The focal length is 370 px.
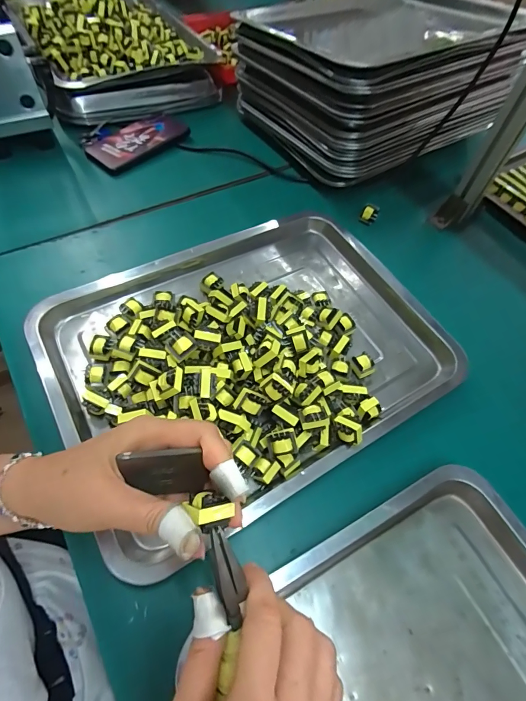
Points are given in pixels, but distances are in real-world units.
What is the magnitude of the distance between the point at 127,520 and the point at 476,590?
286mm

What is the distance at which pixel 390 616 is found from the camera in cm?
28.1

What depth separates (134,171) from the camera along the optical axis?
552mm

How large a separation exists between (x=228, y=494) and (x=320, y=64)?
476 mm

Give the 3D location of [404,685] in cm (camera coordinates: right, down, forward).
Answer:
(10.1, 24.0, 26.2)

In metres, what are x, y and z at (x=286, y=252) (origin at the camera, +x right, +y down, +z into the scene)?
(0.030, -0.128, 0.477)

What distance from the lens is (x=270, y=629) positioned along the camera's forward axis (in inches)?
7.14

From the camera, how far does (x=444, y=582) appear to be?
29.8cm

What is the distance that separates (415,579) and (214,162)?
59.1cm

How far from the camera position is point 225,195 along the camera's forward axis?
1.799ft

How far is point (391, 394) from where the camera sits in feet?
1.260

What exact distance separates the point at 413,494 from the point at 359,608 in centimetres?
9.8

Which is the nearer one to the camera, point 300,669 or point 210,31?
point 300,669

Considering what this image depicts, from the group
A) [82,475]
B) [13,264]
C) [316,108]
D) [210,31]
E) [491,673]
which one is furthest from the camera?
[210,31]

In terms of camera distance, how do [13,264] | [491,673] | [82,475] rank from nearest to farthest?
[82,475] → [491,673] → [13,264]

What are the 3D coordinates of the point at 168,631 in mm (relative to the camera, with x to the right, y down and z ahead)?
(-68, 203, 265)

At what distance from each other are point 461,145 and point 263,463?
63.1cm

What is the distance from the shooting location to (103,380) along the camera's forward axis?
346 millimetres

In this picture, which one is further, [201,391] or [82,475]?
[201,391]

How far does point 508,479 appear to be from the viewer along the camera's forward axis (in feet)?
1.411

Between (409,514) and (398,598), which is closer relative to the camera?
(398,598)

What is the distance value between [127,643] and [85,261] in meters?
0.383

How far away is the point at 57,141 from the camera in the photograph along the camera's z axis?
0.567 metres
